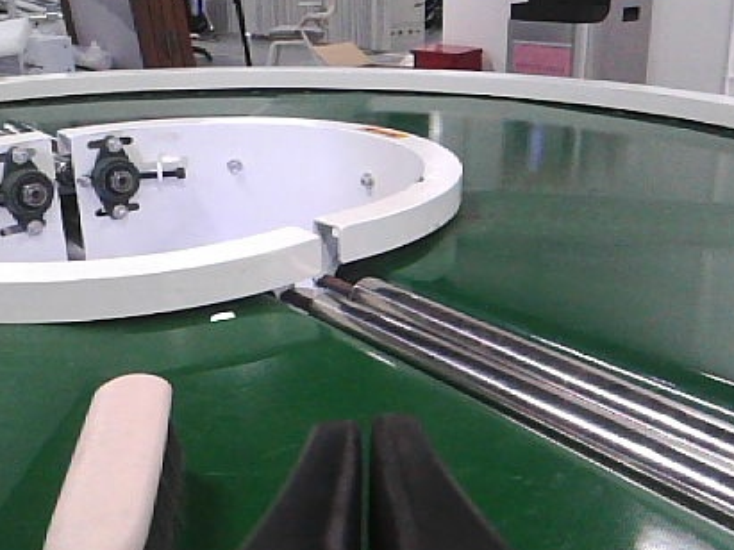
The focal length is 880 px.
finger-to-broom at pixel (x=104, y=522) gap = 23cm.
